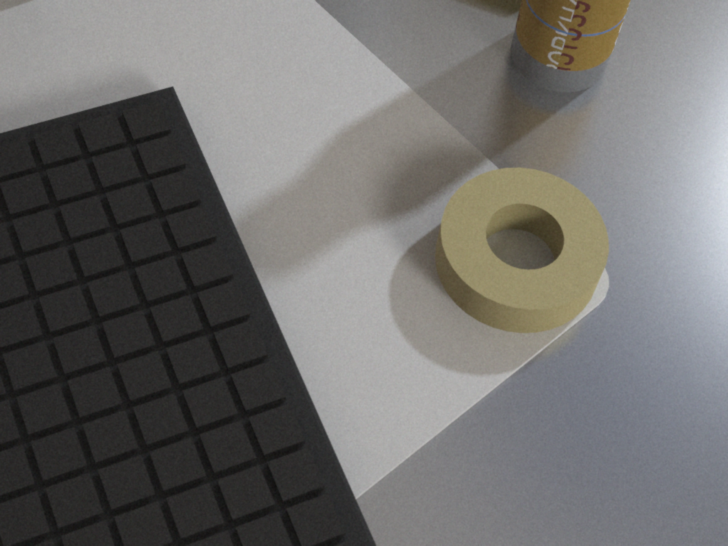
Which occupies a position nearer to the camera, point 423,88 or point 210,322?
point 210,322

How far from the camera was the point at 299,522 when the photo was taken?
0.462 m

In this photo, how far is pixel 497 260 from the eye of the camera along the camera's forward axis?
524 millimetres

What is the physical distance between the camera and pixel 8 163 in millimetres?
533

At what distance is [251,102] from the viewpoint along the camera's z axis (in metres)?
0.581

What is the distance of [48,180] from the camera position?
1.753ft

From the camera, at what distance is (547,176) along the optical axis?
0.548 meters

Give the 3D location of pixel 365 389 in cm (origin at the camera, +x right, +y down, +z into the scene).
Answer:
(0.0, 4.5, 51.1)

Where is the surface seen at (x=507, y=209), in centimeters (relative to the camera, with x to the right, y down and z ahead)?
(5.9, -2.6, 54.1)

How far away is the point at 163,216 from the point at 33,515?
0.440 feet

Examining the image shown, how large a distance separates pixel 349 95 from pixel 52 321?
17.3 cm

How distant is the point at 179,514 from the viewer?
1.511 ft

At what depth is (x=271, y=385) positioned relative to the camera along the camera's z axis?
0.489 meters

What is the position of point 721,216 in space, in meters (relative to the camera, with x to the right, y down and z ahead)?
(0.155, -0.025, 0.570)

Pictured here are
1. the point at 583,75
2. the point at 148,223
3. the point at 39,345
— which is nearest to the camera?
the point at 39,345

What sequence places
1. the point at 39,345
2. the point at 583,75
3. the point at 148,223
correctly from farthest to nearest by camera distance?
the point at 583,75, the point at 148,223, the point at 39,345

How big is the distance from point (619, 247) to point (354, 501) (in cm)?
16.9

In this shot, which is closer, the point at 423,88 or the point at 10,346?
the point at 10,346

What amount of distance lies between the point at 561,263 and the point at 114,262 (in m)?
0.177

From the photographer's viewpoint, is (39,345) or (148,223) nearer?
(39,345)

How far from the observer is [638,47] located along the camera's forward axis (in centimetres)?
61.9

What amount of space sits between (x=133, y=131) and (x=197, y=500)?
16.6cm

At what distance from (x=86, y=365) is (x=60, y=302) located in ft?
0.097
